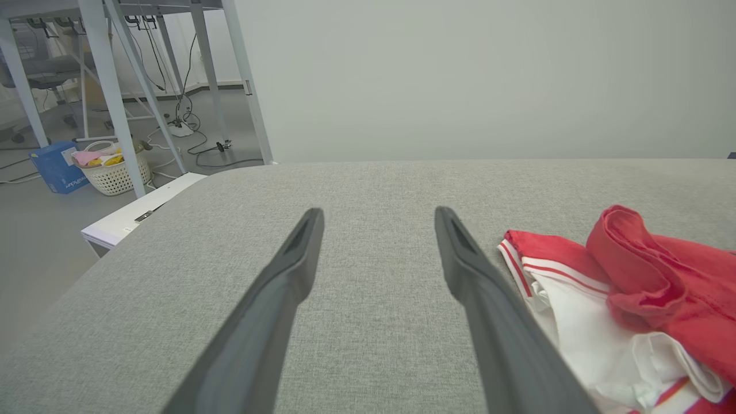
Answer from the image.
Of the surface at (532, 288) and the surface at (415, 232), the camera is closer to the surface at (532, 288).
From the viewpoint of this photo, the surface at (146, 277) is 27.7 centimeters away.
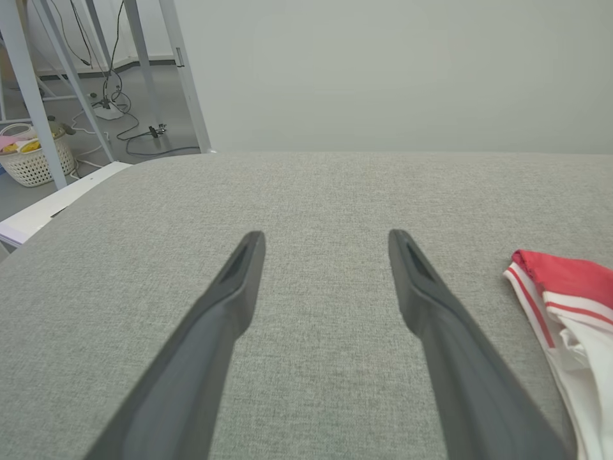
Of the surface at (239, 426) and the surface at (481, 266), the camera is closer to the surface at (239, 426).
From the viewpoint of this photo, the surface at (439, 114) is 56.9 centimeters away.
